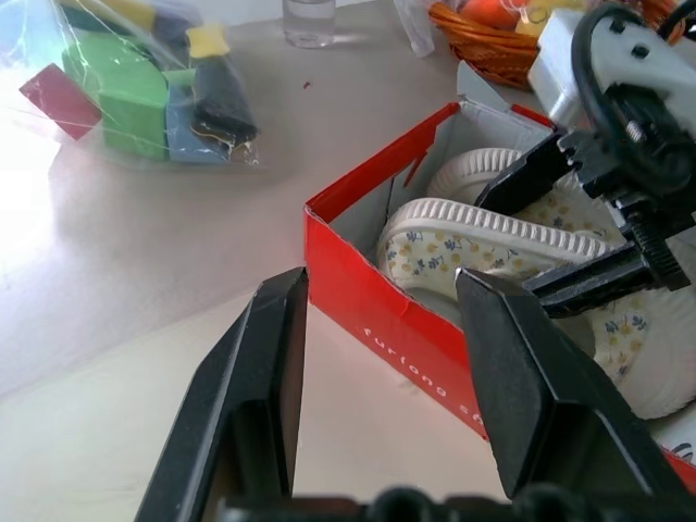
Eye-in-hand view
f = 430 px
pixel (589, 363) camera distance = 6.6 centimeters
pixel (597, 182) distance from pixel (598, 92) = 3.0 centimeters
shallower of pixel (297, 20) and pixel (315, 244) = Pixel (315, 244)
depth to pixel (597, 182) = 15.0 centimeters
